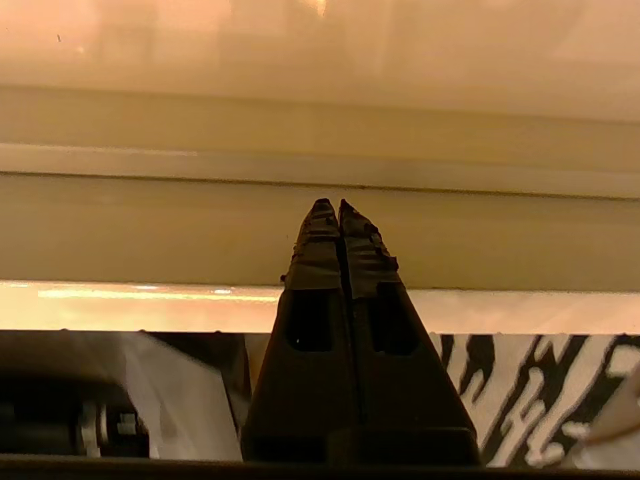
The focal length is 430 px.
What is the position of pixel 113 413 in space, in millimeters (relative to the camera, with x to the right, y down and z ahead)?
(-196, 164, 393)

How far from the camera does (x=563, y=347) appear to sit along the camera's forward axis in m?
0.81

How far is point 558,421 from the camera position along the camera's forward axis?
0.88 meters

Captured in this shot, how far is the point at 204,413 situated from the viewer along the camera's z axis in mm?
413

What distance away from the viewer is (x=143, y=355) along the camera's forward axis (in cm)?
36.6

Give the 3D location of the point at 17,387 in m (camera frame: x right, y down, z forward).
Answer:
(-0.276, 0.135, 0.372)

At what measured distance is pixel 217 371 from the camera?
1.303ft

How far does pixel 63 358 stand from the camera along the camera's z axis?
0.36 m

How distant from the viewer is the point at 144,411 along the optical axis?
1.298ft

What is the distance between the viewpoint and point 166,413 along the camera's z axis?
1.314 ft

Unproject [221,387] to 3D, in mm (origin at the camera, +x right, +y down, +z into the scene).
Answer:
(-95, 142, 407)

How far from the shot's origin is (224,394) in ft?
1.35
